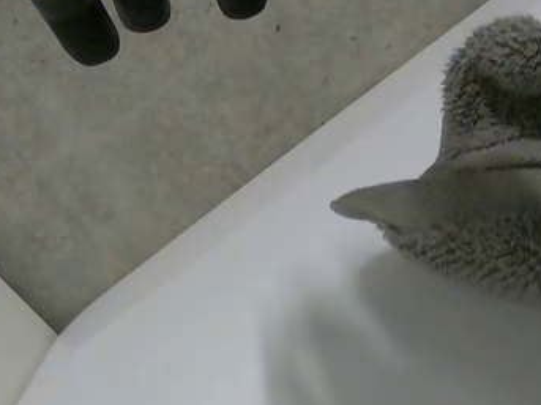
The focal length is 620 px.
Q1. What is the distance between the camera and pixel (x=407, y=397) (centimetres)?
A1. I'd estimate 16 cm.

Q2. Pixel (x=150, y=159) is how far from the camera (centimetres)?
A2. The camera is 61 cm from pixel (x=150, y=159).

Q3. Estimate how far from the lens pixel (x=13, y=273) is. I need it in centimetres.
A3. It's roughly 63 cm from the lens.

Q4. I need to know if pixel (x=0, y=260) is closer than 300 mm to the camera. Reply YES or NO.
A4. NO

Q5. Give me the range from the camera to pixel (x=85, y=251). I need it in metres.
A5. Around 0.63 m.

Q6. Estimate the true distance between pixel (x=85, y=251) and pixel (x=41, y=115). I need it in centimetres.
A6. The distance is about 13 cm.

